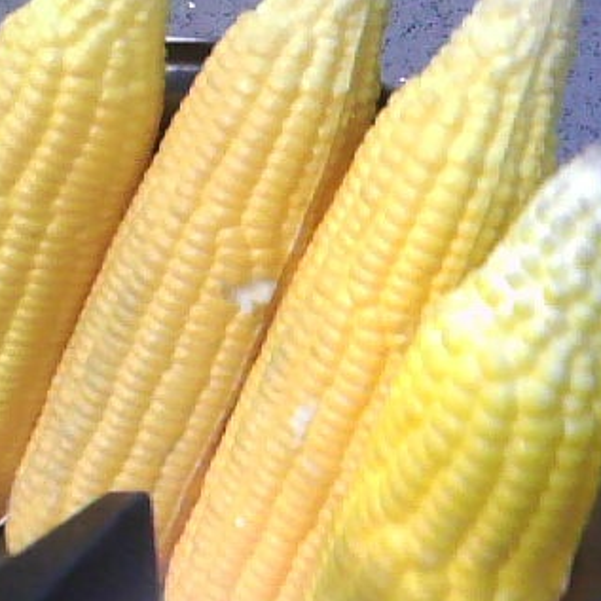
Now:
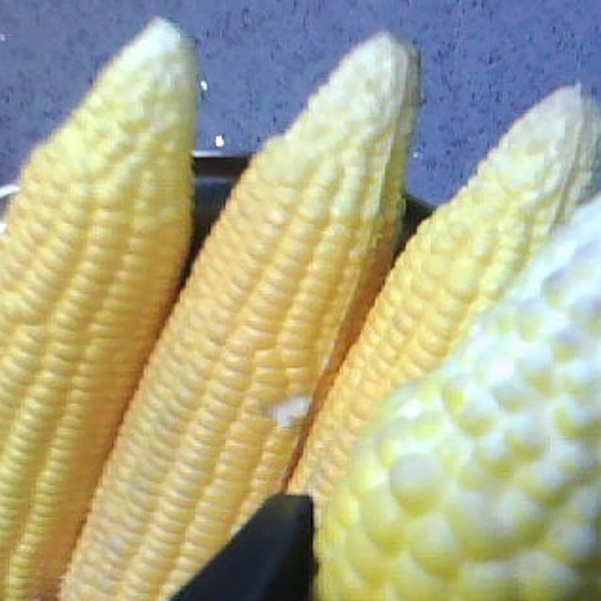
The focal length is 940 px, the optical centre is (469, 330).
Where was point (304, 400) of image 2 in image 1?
[268, 286]
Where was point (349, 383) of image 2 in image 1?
[314, 262]
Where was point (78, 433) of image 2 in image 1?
[37, 315]
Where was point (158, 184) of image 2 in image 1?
[128, 54]
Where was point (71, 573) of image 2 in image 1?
[24, 465]
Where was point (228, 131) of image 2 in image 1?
hidden
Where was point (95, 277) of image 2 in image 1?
[61, 149]
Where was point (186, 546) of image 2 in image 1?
[142, 435]
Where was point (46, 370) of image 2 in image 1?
[6, 246]
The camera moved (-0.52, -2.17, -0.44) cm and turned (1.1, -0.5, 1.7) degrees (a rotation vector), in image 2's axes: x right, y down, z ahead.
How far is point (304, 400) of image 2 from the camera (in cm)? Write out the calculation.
In image 1: (268, 286)
Lens distortion: small
Corrected for the turn = (268, 286) rotated by (-1.1, 0.5, -1.7) degrees = (276, 310)
Disparity in y = 310 - 400 = -90 px
Pixels from centre = 310 - 330 = -20 px
Depth = (focal length * move down - pixels from centre * move ahead) / disparity = (940 * (-2.17) - (-20) * (-0.44)) / (-90) = (-2039.8 - 8.8) / (-90) = -2048.6 / (-90) = 22.8 cm
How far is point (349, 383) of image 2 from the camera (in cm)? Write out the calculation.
In image 1: (314, 262)
Lens distortion: small
Corrected for the turn = (314, 262) rotated by (-1.1, 0.5, -1.7) degrees = (321, 285)
Disparity in y = 285 - 383 = -98 px
Pixels from centre = 285 - 330 = -45 px
Depth = (focal length * move down - pixels from centre * move ahead) / disparity = (940 * (-2.17) - (-45) * (-0.44)) / (-98) = (-2039.8 - 19.8) / (-98) = -2059.6 / (-98) = 21.0 cm
